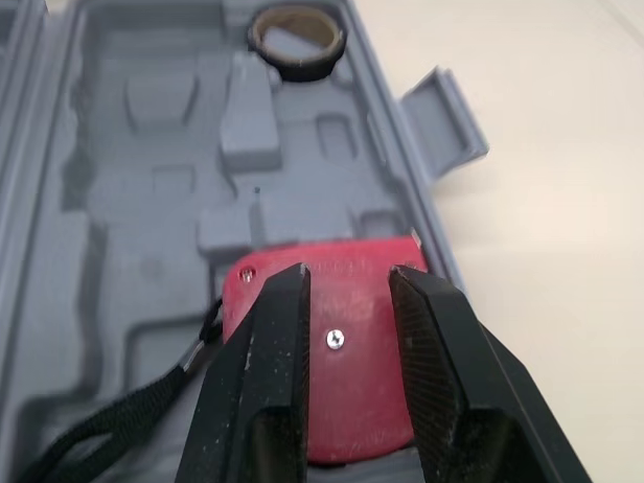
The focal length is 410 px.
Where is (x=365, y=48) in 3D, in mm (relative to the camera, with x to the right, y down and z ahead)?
(18, -79, 167)

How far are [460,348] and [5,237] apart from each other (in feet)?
0.391

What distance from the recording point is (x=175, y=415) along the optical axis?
100 mm

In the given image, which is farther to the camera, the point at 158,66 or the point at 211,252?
the point at 158,66

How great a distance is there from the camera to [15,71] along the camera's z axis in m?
0.141

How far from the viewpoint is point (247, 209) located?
128mm

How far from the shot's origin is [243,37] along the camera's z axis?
0.179 meters

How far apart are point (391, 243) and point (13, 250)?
4.11 inches

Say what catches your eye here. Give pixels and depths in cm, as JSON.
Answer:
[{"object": "tool case", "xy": [142, 192], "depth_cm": 13.3}, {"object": "red tape measure", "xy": [347, 406], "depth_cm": 9.4}]

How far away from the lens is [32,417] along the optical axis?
0.305 feet

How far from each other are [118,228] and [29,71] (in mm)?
72

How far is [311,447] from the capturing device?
9.0 centimetres

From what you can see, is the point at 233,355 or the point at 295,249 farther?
the point at 295,249

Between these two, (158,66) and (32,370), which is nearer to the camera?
(32,370)

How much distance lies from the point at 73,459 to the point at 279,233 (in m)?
0.076

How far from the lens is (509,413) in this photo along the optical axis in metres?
0.057

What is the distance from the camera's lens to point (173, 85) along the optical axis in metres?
0.160

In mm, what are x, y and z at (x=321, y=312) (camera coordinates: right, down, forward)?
(0, 18, 105)
